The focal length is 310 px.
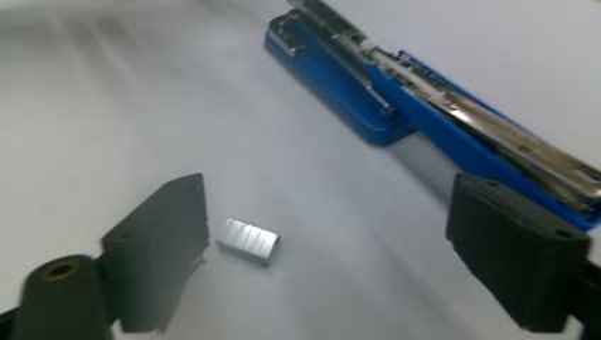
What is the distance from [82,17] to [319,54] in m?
0.225

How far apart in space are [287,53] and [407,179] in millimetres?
116

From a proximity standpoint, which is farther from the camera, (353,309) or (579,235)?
(353,309)

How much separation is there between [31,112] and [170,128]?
96mm

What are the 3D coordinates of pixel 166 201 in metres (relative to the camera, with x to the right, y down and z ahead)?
(-0.033, 0.008, 0.077)

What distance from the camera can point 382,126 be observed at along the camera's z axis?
6.32 inches

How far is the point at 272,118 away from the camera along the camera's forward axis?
0.183 metres

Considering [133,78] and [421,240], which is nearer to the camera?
[421,240]

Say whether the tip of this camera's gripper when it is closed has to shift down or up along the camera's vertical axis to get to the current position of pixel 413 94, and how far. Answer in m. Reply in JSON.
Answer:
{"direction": "up", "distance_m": 0.044}

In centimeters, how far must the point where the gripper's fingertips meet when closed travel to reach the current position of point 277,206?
4.0

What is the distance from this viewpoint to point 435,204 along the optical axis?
0.472ft

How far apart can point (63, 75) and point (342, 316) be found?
9.59 inches

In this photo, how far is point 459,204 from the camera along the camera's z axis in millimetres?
84

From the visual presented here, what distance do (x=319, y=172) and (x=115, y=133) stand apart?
0.122 meters

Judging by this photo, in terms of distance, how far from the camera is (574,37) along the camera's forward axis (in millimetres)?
223

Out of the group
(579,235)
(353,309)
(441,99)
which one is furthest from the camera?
(441,99)

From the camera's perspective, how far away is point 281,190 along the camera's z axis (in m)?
0.151

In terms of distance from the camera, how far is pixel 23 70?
223 millimetres

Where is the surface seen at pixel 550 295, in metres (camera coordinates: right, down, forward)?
(0.051, 0.025, 0.062)

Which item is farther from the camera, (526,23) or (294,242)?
(526,23)

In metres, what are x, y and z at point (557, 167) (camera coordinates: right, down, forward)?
(0.091, -0.001, 0.108)

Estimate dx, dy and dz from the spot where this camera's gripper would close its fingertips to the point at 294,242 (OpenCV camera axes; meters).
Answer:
(-0.011, 0.023, 0.022)

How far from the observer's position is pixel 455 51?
218 mm

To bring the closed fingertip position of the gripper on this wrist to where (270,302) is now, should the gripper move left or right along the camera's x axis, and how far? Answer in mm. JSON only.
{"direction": "left", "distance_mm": 20}

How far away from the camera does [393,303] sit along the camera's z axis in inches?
4.65

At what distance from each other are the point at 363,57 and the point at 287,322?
136 mm

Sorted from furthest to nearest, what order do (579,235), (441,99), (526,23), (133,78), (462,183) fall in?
(526,23) → (133,78) → (441,99) → (462,183) → (579,235)
